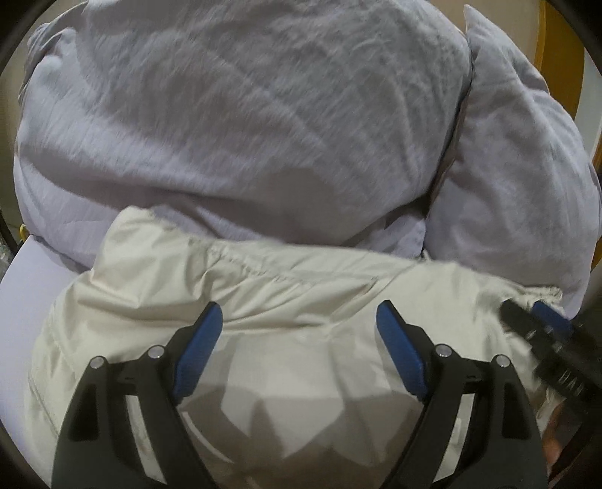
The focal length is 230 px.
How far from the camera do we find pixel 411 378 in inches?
2.65

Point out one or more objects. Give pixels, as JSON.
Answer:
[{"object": "lavender sheet", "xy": [30, 278]}]

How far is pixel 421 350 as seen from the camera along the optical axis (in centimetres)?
7.0

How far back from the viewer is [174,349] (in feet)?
0.23
